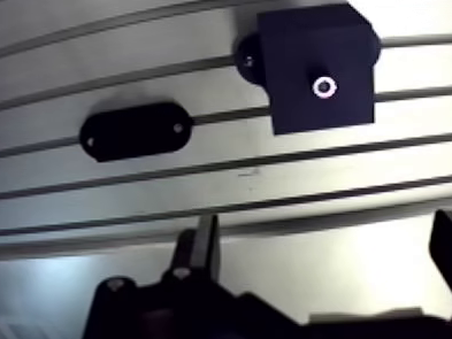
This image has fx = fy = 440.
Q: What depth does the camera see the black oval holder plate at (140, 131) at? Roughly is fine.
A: 370 mm
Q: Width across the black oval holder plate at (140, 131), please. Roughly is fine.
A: 43 mm
